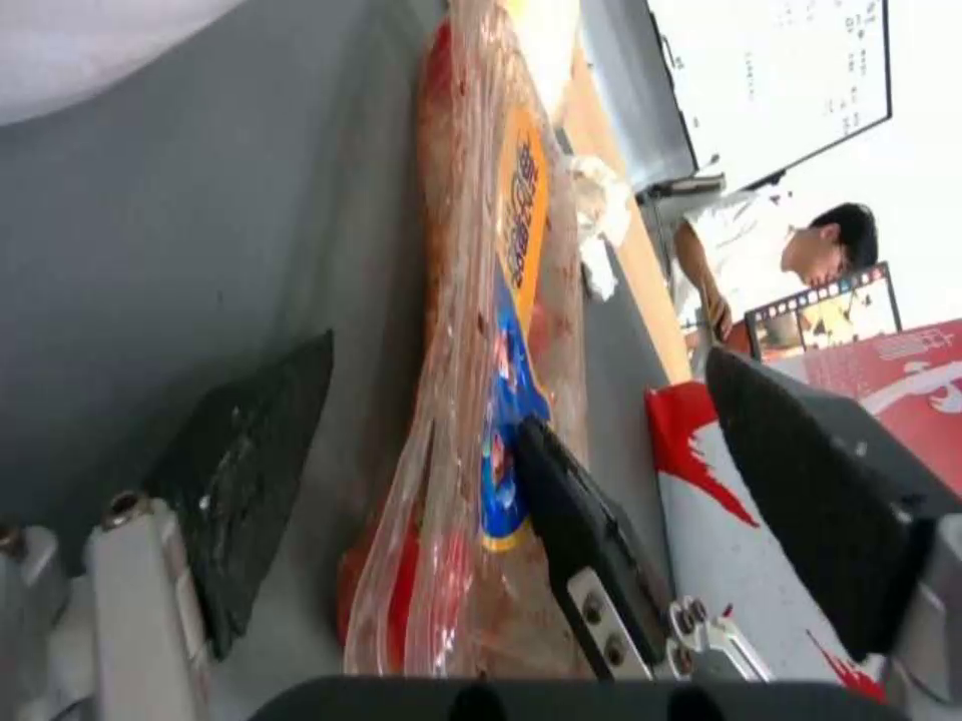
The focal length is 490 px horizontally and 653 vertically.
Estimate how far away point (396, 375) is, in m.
0.15
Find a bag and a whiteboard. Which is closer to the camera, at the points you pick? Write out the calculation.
Bag: at (436, 607), depth: about 10.0 cm
Whiteboard: at (780, 78), depth: about 261.7 cm
Comparison: 10.0 < 261.7
Answer: bag
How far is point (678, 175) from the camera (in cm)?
312.2
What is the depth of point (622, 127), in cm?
297.3
